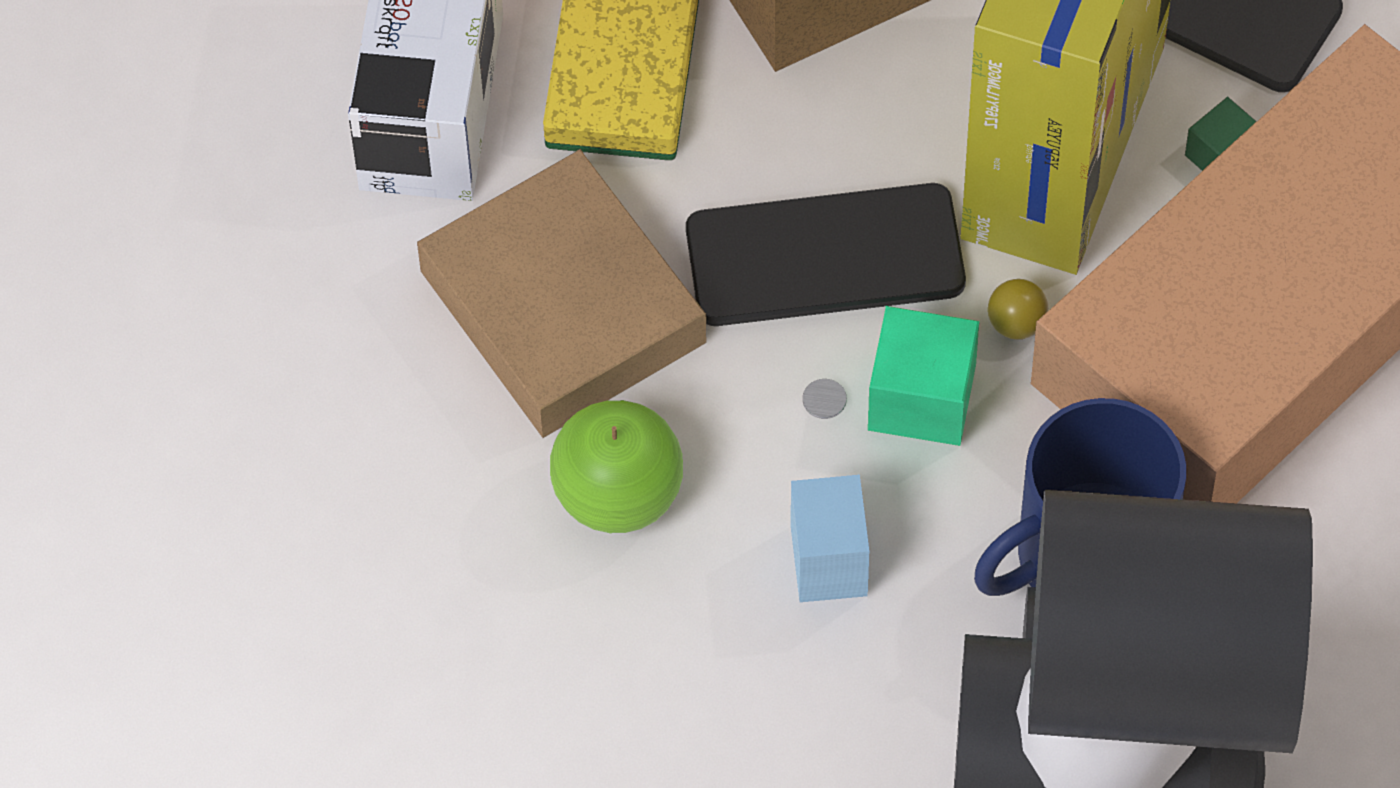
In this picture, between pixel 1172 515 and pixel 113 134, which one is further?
pixel 113 134

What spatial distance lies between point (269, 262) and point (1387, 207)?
590 mm

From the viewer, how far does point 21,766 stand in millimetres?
2449

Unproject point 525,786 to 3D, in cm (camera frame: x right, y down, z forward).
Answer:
(-8.8, 19.7, 244.0)

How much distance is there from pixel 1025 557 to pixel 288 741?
1.265 feet

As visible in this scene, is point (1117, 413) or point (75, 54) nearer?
point (1117, 413)

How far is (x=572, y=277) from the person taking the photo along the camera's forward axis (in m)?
2.542

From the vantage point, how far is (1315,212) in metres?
2.513

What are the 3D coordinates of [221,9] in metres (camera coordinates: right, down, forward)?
(-0.262, -0.211, 2.663)

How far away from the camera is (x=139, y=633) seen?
2484mm

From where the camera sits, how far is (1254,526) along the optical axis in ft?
6.718

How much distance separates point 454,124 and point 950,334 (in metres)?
0.281

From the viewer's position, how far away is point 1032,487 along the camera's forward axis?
7.922 ft

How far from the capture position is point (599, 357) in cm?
251.9

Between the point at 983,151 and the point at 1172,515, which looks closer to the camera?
the point at 1172,515

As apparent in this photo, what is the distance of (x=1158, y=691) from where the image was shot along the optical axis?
2033mm

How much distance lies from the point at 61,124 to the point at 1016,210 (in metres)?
0.521

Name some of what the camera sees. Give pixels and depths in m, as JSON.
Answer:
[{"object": "box", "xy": [423, 95], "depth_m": 2.542}]
